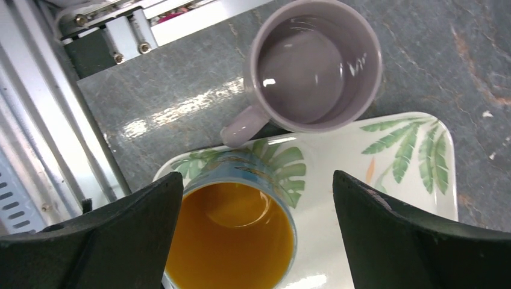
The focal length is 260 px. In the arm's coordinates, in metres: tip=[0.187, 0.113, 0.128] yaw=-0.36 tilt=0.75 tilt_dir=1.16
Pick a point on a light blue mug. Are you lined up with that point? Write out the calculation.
Light blue mug: pixel (237, 174)
Going straight down, the gripper lands at: (255, 174)
Error right in the picture ≈ -0.011 m
Error up in the picture ≈ -0.002 m
Picture right, in the arm's axes = (cos(yaw), sin(yaw)) = (cos(-0.36), sin(-0.36)) = (0.936, -0.352)
Picture up, in the arm's axes = (-sin(yaw), cos(yaw)) = (0.352, 0.936)
Move = error right × picture right + error up × picture up = -0.011 × (0.936, -0.352) + (-0.002) × (0.352, 0.936) = (-0.011, 0.002) m
New position = tip + move = (0.187, 0.113) + (-0.011, 0.002) = (0.176, 0.115) m
Distance to move = √((-0.011)² + 0.002²) = 0.011 m
Lined up (within 0.02 m)? 0.011 < 0.02, so yes
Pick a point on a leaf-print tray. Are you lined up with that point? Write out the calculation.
Leaf-print tray: pixel (393, 150)
Going straight down, the gripper lands at: (255, 174)
Error right in the picture ≈ 0.148 m
Error up in the picture ≈ -0.004 m
Picture right, in the arm's axes = (cos(yaw), sin(yaw)) = (cos(-0.36), sin(-0.36)) = (0.936, -0.352)
Picture up, in the arm's axes = (-sin(yaw), cos(yaw)) = (0.352, 0.936)
Move = error right × picture right + error up × picture up = 0.148 × (0.936, -0.352) + (-0.004) × (0.352, 0.936) = (0.137, -0.056) m
New position = tip + move = (0.187, 0.113) + (0.137, -0.056) = (0.324, 0.057) m
Distance to move = √(0.137² + (-0.056)²) = 0.148 m
Lined up (within 0.02 m)? 0.148 ≥ 0.02, so no
